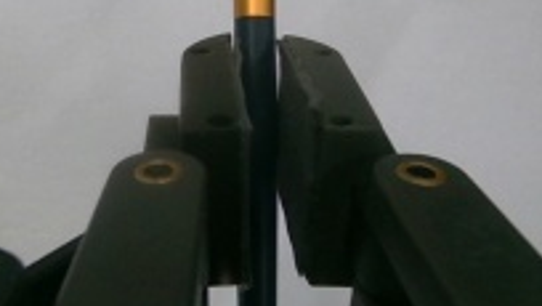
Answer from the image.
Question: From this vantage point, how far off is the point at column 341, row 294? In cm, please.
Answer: That's 17.7 cm.

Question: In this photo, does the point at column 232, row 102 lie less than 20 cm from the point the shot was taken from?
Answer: Yep

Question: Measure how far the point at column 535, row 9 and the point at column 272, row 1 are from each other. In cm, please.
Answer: I'd say 18.6 cm.

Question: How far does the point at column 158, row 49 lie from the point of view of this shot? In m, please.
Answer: 0.207 m from the camera.

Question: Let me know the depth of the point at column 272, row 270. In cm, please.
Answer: 10.0 cm or so.

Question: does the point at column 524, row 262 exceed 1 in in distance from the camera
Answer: Yep

